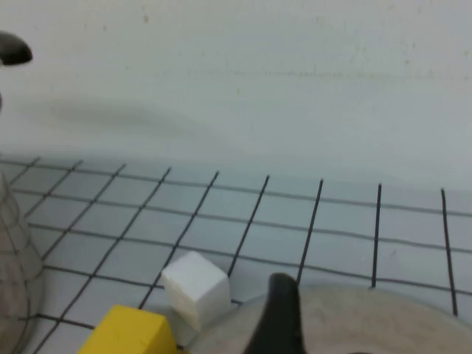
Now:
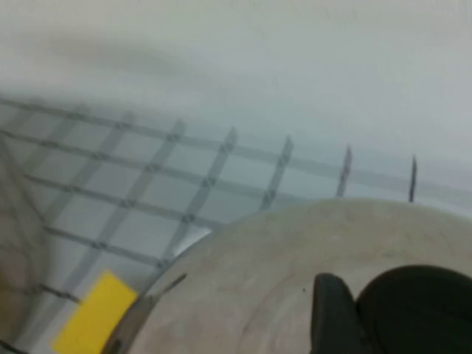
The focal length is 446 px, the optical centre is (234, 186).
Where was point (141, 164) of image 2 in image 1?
[134, 206]
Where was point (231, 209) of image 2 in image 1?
[217, 238]
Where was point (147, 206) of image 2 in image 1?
[140, 240]
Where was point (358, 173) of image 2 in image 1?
[332, 200]
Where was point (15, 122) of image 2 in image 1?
[21, 178]
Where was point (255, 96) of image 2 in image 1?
[234, 137]
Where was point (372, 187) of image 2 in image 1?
[345, 211]
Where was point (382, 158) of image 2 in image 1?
[353, 185]
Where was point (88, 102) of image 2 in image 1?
[87, 156]
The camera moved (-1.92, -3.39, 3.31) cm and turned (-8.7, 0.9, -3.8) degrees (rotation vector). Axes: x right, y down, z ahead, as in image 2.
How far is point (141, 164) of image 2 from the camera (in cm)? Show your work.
In image 1: (134, 206)
Lens distortion: small
Without the rotation = (134, 206) rotated by (8.7, -0.9, 3.8) degrees = (127, 131)
Disparity in y = 131 - 164 = -33 px
Pixels from centre = 131 - 186 = -55 px
Depth = (focal length * move down - pixels from centre * move ahead) / disparity = (446 * (-3.39) - (-55) * 3.31) / (-33) = (-1511.94 - (-182.05)) / (-33) = -1329.89 / (-33) = 40.3 cm
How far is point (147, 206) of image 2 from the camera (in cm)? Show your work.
In image 1: (140, 240)
Lens distortion: small
Without the rotation = (140, 240) rotated by (8.7, -0.9, 3.8) degrees = (132, 166)
Disparity in y = 166 - 206 = -40 px
Pixels from centre = 166 - 186 = -20 px
Depth = (focal length * move down - pixels from centre * move ahead) / disparity = (446 * (-3.39) - (-20) * 3.31) / (-40) = (-1511.94 - (-66.2)) / (-40) = -1445.74 / (-40) = 36.1 cm
